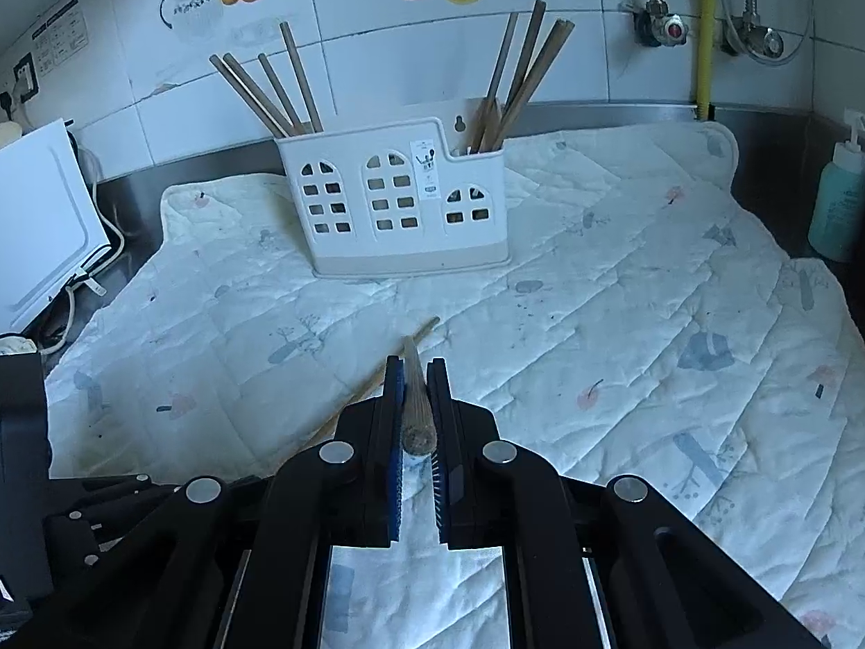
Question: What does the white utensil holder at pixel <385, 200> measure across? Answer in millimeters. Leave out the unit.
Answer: 188

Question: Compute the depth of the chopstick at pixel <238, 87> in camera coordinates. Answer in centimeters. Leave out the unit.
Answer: 31.1

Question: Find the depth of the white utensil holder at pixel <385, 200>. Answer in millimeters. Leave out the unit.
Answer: 361

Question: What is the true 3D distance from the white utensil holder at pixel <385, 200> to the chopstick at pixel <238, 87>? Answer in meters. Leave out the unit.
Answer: 0.159

